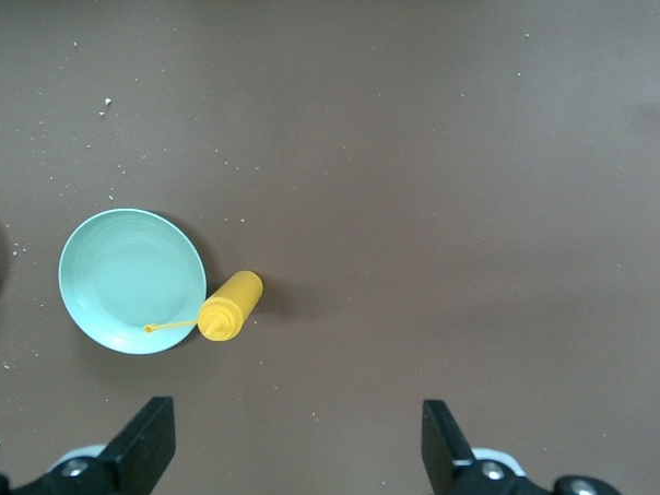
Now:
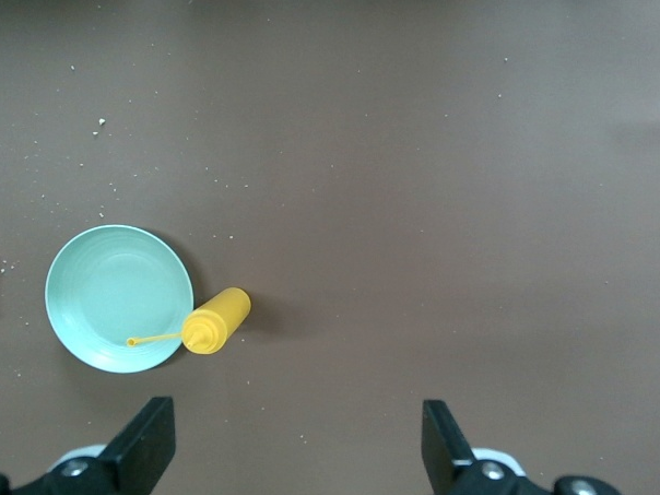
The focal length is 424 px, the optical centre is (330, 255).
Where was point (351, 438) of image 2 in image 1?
[361, 416]
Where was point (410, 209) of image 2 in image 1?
[423, 192]
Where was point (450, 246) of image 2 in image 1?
[463, 229]
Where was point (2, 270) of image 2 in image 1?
[14, 253]
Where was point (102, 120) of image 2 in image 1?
[108, 100]
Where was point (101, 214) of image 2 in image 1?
[110, 197]
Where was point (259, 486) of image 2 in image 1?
[272, 460]
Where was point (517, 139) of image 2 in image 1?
[535, 120]
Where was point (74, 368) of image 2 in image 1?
[90, 349]
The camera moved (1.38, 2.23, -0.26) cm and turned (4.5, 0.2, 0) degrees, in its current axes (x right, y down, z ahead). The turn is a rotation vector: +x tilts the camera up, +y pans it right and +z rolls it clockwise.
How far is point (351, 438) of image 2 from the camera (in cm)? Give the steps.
Match in image 1: (361, 416)
Lens distortion: small
Corrected for the turn = (361, 416) rotated by (-4.5, -0.2, 0) degrees = (361, 455)
Parallax in y = 455 − 438 = 17 px
Pixels from centre = 455 − 255 = 200 px
Depth = (focal length × move down − pixels from centre × move ahead) ÷ parallax = (424 × 2.23 − 200 × (-0.26)) ÷ 17 = (945.52 − (-52)) ÷ 17 = 997.52 ÷ 17 = 58.7 cm
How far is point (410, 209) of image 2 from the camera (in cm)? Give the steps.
Match in image 1: (423, 192)
Lens distortion: small
Corrected for the turn = (423, 192) rotated by (-4.5, -0.2, 0) degrees = (421, 226)
Parallax in y = 226 − 209 = 17 px
Pixels from centre = 226 − 255 = -29 px
Depth = (focal length × move down − pixels from centre × move ahead) ÷ parallax = (424 × 2.23 − (-29) × (-0.26)) ÷ 17 = (945.52 − 7.54) ÷ 17 = 937.98 ÷ 17 = 55.2 cm
